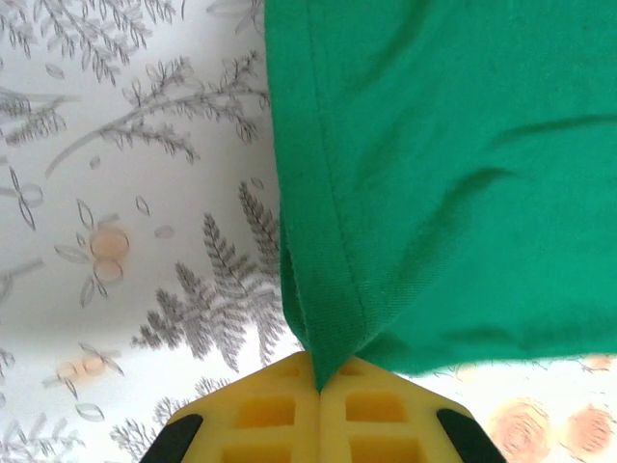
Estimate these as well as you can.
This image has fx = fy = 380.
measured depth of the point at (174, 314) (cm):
14.0
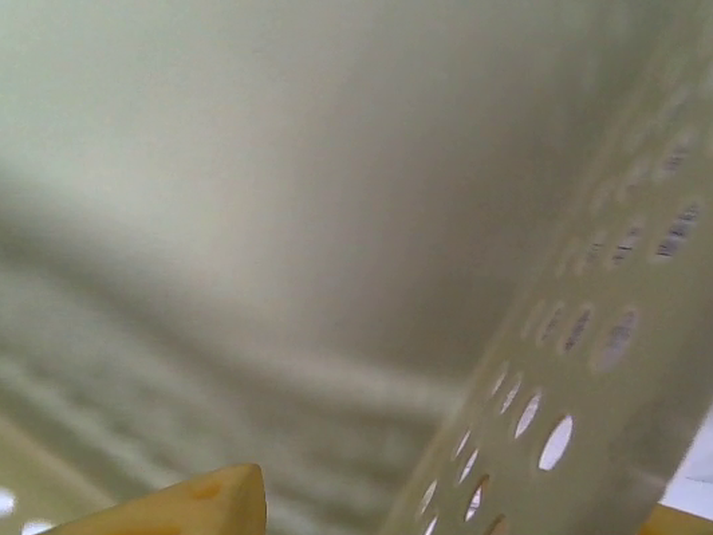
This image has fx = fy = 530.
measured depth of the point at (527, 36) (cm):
14.0
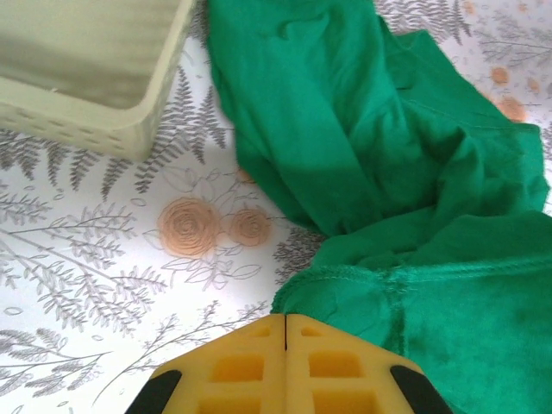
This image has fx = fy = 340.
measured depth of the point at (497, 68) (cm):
34.2
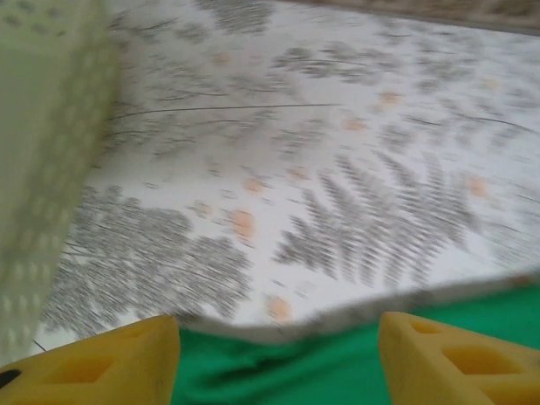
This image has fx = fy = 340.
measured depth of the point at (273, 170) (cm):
23.1
